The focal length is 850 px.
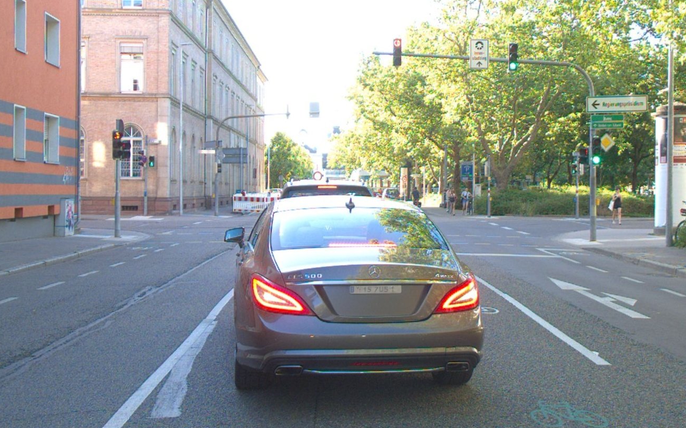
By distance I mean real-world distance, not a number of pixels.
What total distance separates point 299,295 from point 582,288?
904 cm

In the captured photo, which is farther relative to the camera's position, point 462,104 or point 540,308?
point 462,104

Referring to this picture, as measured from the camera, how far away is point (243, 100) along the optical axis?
74823 millimetres

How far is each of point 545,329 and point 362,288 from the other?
4.39 m

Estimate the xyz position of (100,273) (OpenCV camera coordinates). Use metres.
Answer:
(-4.50, 1.05, 15.87)

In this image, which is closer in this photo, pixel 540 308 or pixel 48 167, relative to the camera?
pixel 540 308

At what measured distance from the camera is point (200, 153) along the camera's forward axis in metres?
47.9

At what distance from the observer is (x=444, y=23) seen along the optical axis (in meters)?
47.6

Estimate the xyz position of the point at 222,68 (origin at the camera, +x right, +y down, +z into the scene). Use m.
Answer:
(-8.84, -10.13, 61.87)

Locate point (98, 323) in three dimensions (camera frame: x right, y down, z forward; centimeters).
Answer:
(-288, 123, 1012)

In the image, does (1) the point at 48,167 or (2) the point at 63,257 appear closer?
(2) the point at 63,257

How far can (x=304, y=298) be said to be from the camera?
18.7ft

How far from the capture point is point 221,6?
190 feet

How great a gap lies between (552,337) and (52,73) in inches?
782

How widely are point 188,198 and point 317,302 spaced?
45001mm

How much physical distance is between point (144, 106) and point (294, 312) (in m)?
40.3

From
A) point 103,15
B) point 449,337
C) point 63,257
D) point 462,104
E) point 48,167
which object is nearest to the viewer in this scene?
point 449,337

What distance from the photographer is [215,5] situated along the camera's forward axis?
57.3 m

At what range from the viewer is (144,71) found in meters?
44.3

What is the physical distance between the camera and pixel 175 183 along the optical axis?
46372 mm

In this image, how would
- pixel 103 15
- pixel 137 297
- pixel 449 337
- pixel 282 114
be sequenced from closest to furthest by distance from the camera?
pixel 449 337
pixel 137 297
pixel 103 15
pixel 282 114

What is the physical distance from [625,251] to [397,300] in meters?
16.6

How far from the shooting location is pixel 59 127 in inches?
1006
